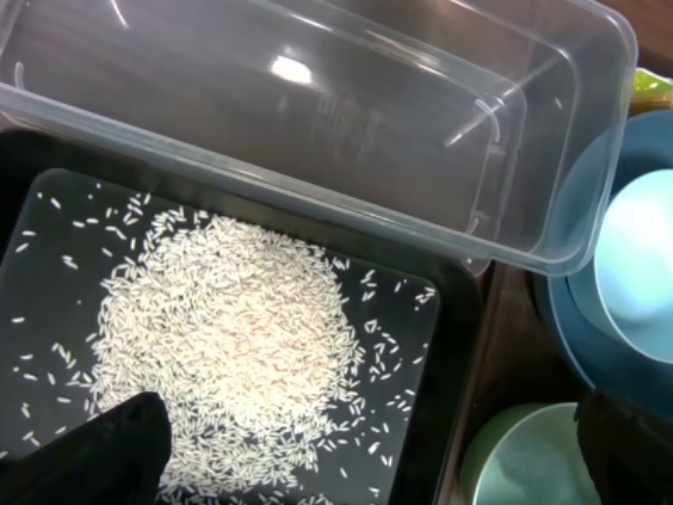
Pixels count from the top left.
(1) How far apart are the fingertips and the black tray seen at 4,163? Report lengths in mm. Digits only.
Solution: 247
